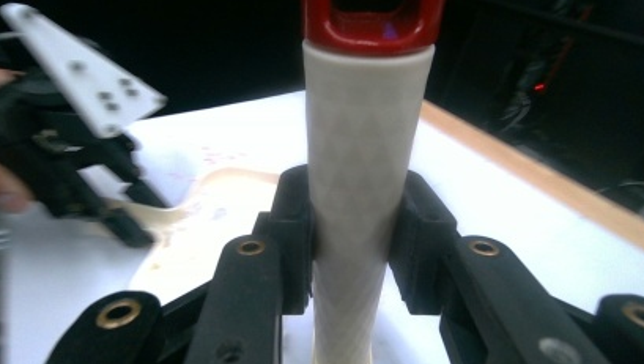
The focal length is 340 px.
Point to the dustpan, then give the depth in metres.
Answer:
(225, 191), 0.342 metres

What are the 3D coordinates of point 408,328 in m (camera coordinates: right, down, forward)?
(0.063, 0.106, 0.247)

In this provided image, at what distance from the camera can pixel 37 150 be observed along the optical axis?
205mm

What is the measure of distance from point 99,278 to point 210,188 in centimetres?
12.4

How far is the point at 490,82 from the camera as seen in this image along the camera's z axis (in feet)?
4.559

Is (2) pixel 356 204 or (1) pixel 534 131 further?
(1) pixel 534 131

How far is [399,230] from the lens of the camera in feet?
0.286

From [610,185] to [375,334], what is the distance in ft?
5.698

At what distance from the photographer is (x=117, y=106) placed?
0.201 meters

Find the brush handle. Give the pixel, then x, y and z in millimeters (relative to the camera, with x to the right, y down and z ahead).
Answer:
[366,191], at (10, 2, 78)

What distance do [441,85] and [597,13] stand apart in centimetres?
78.7

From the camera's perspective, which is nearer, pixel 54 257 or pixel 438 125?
pixel 54 257

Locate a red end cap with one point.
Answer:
(373, 21)

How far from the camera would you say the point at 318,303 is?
109mm

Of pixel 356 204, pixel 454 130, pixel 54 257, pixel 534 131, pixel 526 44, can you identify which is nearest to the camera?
pixel 356 204

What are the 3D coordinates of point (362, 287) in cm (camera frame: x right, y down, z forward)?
(1.2, 3.0, 9.6)

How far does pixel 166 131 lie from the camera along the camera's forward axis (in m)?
0.419

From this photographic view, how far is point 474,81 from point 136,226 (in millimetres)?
1418

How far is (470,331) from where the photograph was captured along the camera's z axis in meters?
0.069

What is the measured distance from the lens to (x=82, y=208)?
23.1 centimetres
